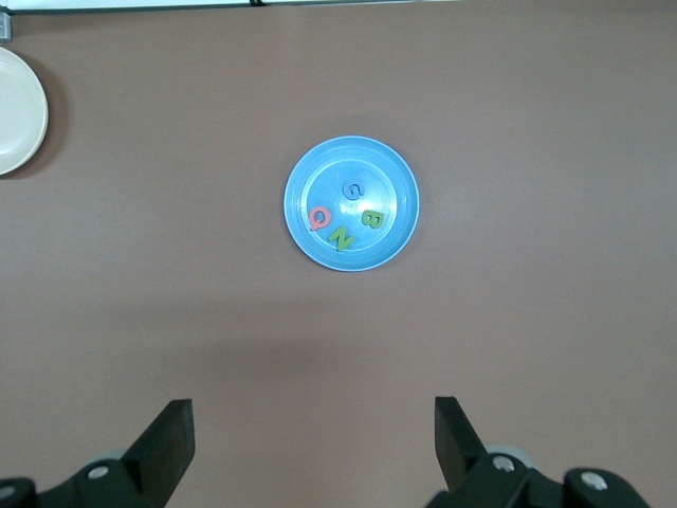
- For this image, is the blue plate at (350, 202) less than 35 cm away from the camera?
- no
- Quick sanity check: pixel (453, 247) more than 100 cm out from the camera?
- no
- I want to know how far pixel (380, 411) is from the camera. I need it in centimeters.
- The distance between the lens and pixel (380, 411) is 62.9 cm.
